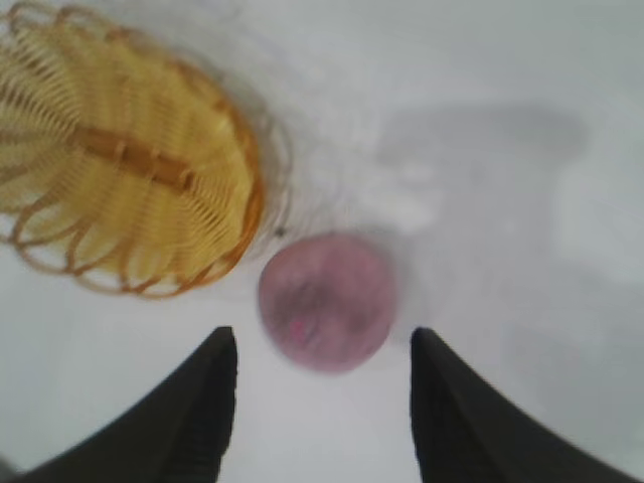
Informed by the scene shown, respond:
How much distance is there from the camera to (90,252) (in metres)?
0.27

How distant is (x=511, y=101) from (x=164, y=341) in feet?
0.69

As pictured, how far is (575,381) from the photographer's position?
0.730 ft

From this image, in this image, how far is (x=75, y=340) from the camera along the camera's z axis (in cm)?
29.8

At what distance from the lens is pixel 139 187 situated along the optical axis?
0.26 metres

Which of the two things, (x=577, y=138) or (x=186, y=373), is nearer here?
(x=186, y=373)

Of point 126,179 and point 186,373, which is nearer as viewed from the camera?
point 186,373

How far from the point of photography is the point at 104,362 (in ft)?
0.96

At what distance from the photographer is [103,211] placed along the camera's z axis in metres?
0.26

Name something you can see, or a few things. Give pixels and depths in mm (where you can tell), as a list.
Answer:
- basket (122,171): 263 mm
- peach (327,300)

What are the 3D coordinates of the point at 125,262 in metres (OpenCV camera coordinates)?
(-0.100, 0.016, 0.260)

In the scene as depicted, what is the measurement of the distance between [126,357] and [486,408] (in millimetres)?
248

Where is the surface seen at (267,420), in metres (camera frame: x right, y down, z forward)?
(-0.030, 0.098, 0.268)

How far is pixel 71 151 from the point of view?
0.904 feet

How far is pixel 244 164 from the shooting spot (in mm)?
220

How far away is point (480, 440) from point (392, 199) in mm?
165

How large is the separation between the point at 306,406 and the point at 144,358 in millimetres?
95
